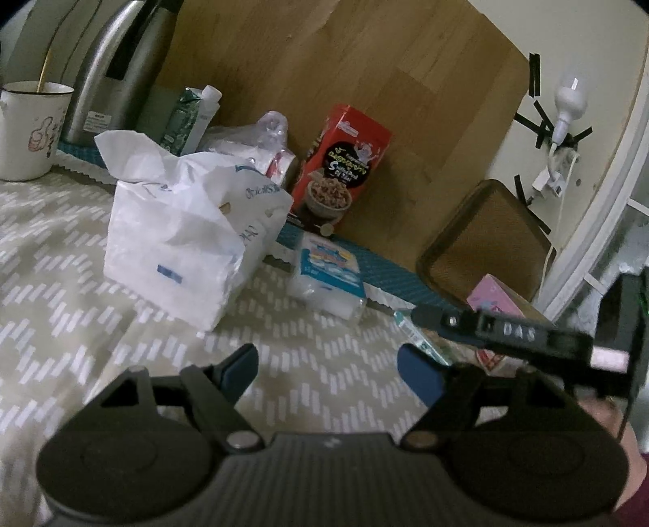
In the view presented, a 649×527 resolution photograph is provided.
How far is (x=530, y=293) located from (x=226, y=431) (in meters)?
0.810

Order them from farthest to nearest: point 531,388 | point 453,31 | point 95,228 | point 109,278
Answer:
point 453,31 → point 95,228 → point 109,278 → point 531,388

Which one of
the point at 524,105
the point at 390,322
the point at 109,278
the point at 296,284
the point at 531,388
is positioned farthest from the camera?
the point at 524,105

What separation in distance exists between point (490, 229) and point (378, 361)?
0.489 metres

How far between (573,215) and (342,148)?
0.706 m

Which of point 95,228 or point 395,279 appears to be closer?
point 95,228

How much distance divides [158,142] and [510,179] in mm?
664

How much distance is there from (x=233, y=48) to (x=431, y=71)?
0.339 metres

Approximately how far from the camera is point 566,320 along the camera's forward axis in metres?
0.652

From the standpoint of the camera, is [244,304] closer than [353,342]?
Yes

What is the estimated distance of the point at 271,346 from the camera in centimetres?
18.3

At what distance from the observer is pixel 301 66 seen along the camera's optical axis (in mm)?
399

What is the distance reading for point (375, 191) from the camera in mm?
526

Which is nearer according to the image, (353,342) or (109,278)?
(109,278)

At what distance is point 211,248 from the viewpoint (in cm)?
14.1

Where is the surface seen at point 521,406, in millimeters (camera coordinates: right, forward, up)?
(51, 64, -34)

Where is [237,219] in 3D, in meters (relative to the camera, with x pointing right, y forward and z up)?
(-0.057, 0.177, 0.036)

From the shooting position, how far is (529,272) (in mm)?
634

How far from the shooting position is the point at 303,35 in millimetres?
369

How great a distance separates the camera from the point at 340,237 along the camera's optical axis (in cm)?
49.8

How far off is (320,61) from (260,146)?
0.182 metres

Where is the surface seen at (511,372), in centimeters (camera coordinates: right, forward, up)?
(21.3, 29.9, -11.2)

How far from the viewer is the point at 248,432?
61 mm
